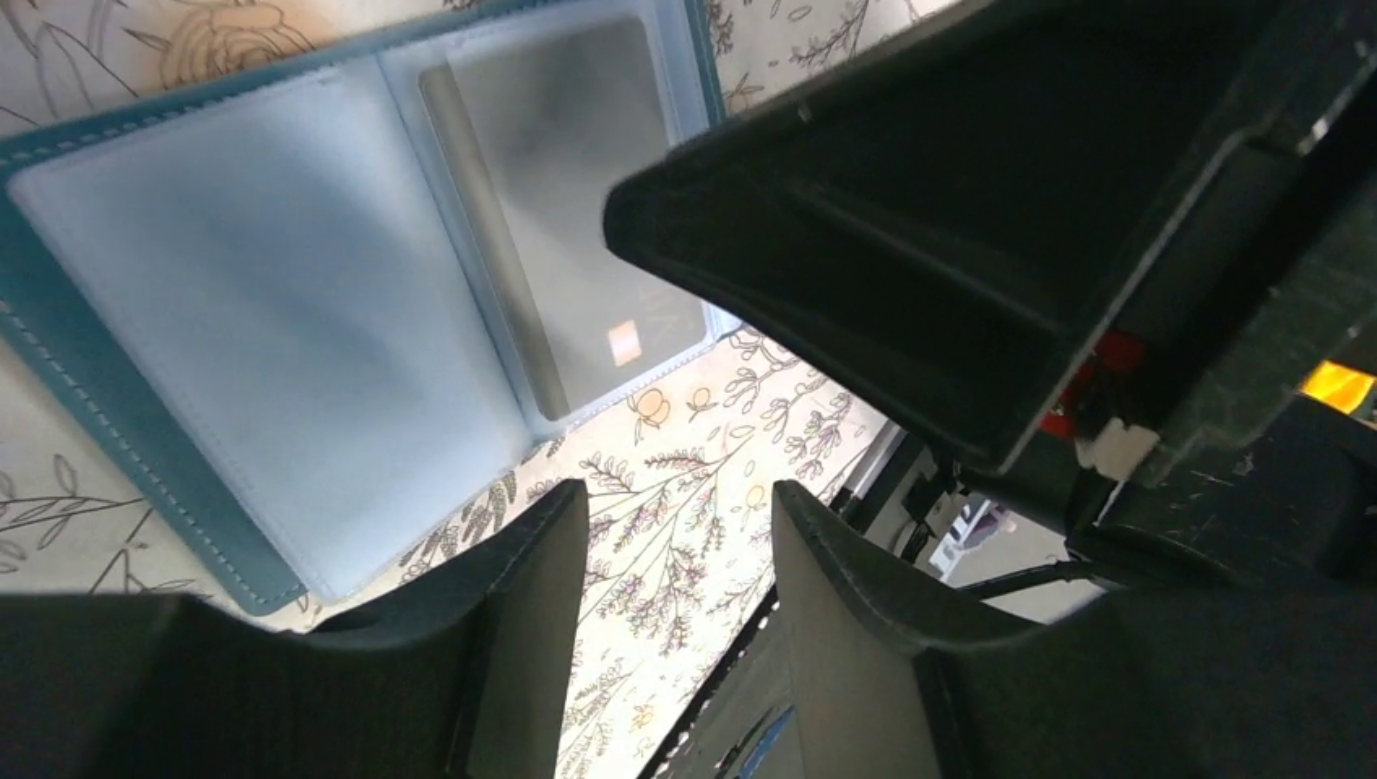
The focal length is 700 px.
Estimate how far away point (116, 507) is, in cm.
13.8
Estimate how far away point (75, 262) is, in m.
0.112
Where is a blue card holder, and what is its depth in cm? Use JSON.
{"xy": [255, 317], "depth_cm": 13.3}
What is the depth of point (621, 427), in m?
0.212
